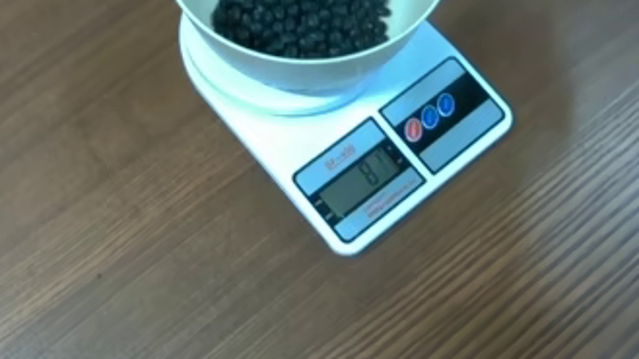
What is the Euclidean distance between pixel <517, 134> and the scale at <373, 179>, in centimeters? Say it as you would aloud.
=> Eleven centimetres.
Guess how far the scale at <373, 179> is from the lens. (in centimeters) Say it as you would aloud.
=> Forty centimetres.
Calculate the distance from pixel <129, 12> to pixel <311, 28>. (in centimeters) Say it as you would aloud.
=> Fifteen centimetres.
